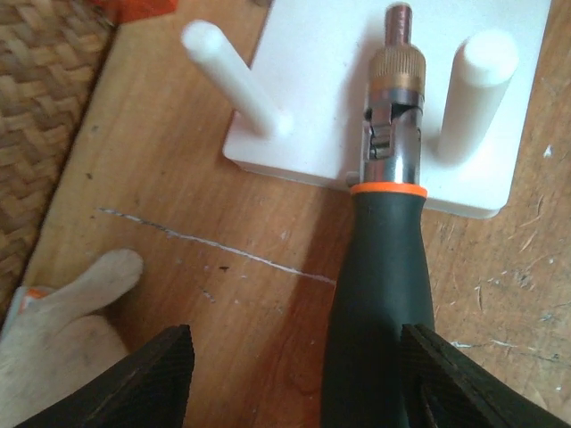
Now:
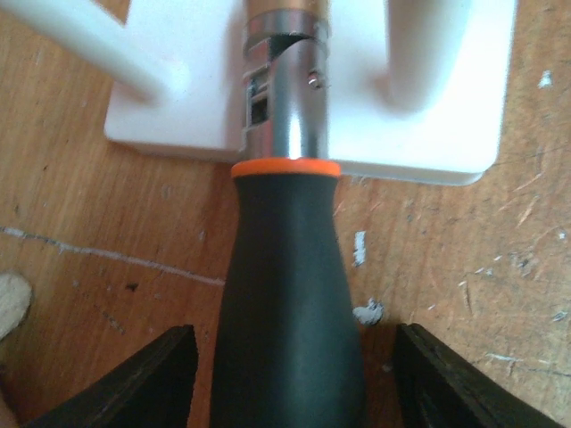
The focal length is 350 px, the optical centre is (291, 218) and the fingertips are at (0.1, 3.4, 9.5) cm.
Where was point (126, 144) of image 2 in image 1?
[238, 162]
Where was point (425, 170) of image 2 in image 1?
[457, 205]
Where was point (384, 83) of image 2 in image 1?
[434, 143]
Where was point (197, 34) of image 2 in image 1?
[301, 93]
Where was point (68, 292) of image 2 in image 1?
[172, 267]
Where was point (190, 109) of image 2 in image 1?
[291, 144]
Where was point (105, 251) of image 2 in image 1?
[205, 240]
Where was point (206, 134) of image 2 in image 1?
[303, 162]
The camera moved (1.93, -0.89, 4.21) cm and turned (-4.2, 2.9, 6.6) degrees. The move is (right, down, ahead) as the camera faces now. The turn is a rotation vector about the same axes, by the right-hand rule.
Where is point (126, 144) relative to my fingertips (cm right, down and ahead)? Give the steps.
In image 1: (238, 162)
Lens distortion: small
With the camera's turn undone = (238, 162) rotated by (4.2, -2.9, -6.6) degrees = (211, 142)
Disparity in x = 211 - 126 = 85 px
Pixels from centre = 211 - 291 = -80 px
Depth = (focal length × move right - pixels from centre × move ahead) / disparity = (350 × 1.93 - (-80) × 4.21) / 85 = (675.5 - (-336.8)) / 85 = 1012.3 / 85 = 11.9 cm
Right of the camera = (x - centre x) × depth / focal length = (126 - 291) × 11.9 / 350 = -5.6 cm
Down from the camera = (y - centre y) × depth / focal length = (144 - 218) × 11.9 / 350 = -2.5 cm
Offset = (right, down, depth) - fingertips = (-5.6, -2.5, 11.9) - (0.1, 3.4, 9.5) = (-5.7, -5.9, 2.4) cm
Between the fingers? no
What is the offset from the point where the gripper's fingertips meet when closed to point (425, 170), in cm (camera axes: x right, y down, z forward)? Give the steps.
In image 1: (457, 205)
Lens distortion: small
With the camera's turn undone = (457, 205) rotated by (4.2, -2.9, -6.6) degrees = (433, 162)
Disparity in x = 433 - 425 = 8 px, too small to triangulate
Estimated depth ≈ 8.8 cm
Right of the camera = (x - centre x) × depth / focal length = (425 - 291) × 8.8 / 350 = 3.4 cm
Down from the camera = (y - centre y) × depth / focal length = (170 - 218) × 8.8 / 350 = -1.2 cm
Offset = (right, down, depth) - fingertips = (3.4, -1.2, 8.8) - (0.1, 3.4, 9.5) = (3.3, -4.6, -0.7) cm
Between the fingers? no
